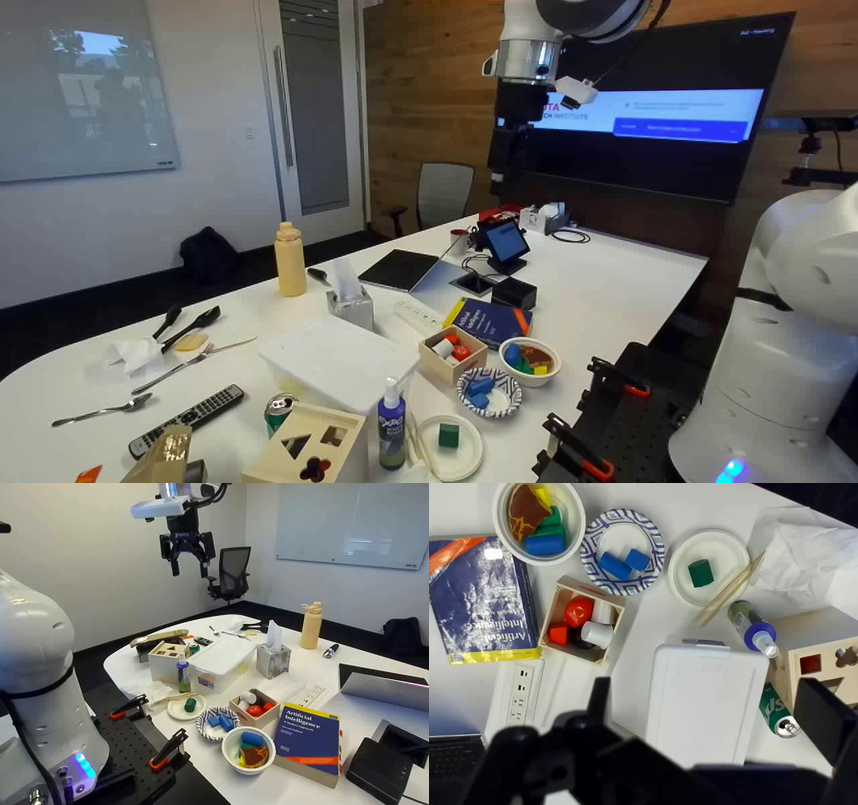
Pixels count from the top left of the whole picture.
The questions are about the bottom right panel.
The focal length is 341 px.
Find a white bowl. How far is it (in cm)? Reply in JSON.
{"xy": [499, 511], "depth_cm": 57.1}
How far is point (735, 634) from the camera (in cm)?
70.9
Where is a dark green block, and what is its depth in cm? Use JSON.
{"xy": [701, 573], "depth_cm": 62.9}
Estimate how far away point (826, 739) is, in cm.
13.4
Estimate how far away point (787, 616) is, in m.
0.686
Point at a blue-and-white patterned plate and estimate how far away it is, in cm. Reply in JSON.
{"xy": [656, 540], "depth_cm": 61.4}
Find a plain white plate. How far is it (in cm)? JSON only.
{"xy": [724, 543], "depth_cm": 63.4}
